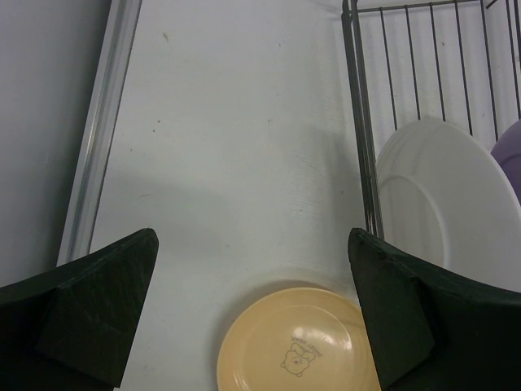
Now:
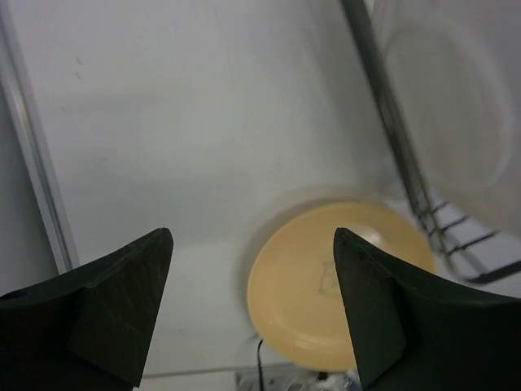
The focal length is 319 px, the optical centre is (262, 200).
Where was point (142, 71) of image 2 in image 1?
[200, 144]
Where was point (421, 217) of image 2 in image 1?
hidden
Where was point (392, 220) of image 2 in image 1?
[358, 317]
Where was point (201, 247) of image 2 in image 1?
[193, 294]
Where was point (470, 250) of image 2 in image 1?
hidden
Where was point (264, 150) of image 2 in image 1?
[271, 229]
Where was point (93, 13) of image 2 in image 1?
[181, 96]
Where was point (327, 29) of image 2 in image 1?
[342, 158]
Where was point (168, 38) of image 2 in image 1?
[228, 128]
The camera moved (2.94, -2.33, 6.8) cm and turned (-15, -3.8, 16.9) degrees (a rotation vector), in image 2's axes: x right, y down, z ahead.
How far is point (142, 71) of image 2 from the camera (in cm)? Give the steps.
In image 1: (200, 144)
Lens distortion: small
With the camera's turn undone = (200, 144) rotated by (15, 3.8, -16.9) degrees = (190, 74)
Parallax in x = 190 − 142 = 48 px
Pixels from centre = 190 − 262 = -72 px
Depth = (focal length × move right − pixels from centre × move ahead) ÷ parallax = (319 × 2.94 − (-72) × 6.8) ÷ 48 = (937.86 − (-489.6)) ÷ 48 = 1427.46 ÷ 48 = 29.7 cm
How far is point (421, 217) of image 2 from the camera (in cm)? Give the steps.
In image 1: hidden, so can't triangulate
Depth by eye ≈ 33.4 cm
